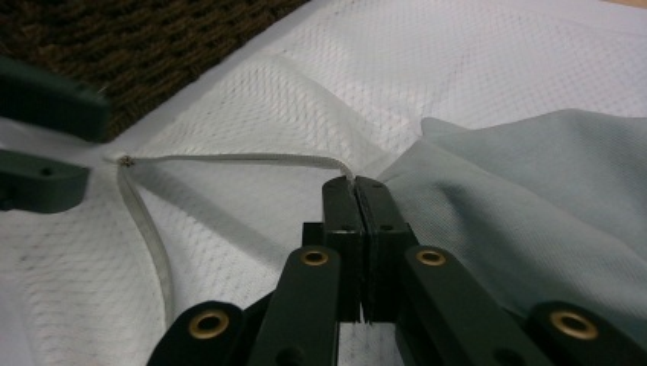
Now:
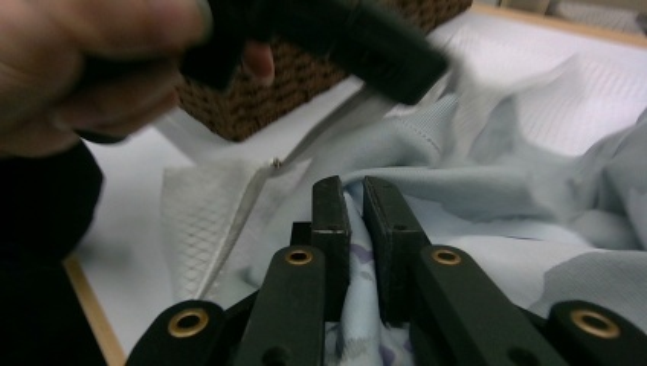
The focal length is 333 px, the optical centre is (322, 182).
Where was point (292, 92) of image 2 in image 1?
[168, 70]
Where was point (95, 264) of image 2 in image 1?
out of view
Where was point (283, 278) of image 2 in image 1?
on the gripper
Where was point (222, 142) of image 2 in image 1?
[81, 144]
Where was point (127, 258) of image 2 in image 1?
out of view
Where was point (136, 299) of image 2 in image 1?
out of view
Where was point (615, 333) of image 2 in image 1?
on the gripper
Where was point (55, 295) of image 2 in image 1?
out of view
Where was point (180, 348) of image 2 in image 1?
on the gripper
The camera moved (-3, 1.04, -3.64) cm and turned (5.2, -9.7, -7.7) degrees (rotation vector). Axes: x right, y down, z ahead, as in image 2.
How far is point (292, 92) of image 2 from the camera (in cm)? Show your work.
Same point in image 1: (168, 70)
Lens distortion: small
Corrected for the turn = (168, 70) rotated by (-5.2, 9.7, 7.7) degrees = (248, 94)
Disparity in x = 248 - 292 = -44 px
Pixels from centre = 248 - 322 = -74 px
Depth = (focal length * move right - pixels from centre * move ahead) / disparity = (333 * (-3) - (-74) * (-3.64)) / (-44) = (-999 - 269.36) / (-44) = -1268.36 / (-44) = 28.8 cm
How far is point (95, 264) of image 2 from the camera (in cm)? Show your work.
Same point in image 1: out of view, so can't triangulate
Estimated depth ~ 20.1 cm
